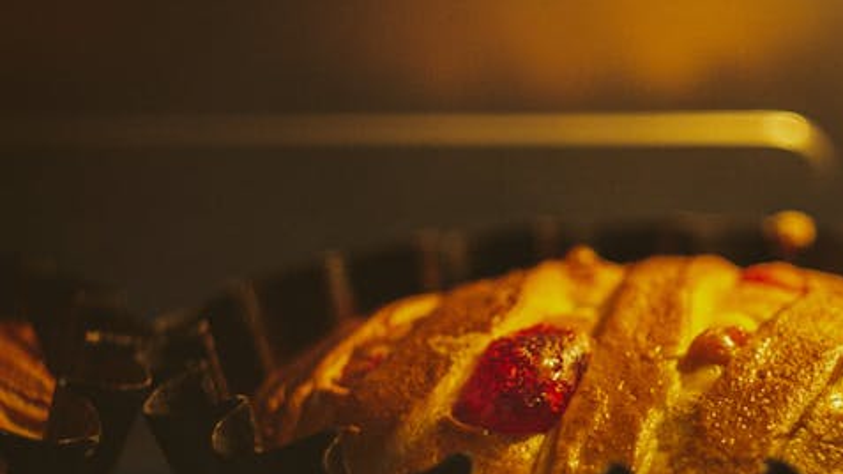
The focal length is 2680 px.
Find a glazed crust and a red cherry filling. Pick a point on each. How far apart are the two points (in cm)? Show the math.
Glazed crust: pixel (663, 382), depth: about 30.9 cm
Red cherry filling: pixel (524, 381), depth: about 30.9 cm
Difference across the image: about 1.6 cm
Depth difference = 30.9 - 30.9 = 0.0 cm
Straight-line distance = sqrt(difference across the image^2 + depth difference^2) = sqrt(1.6^2 + 0.0^2) = 1.6 cm
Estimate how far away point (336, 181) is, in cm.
39.1
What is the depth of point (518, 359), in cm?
31.1
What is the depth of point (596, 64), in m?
0.386
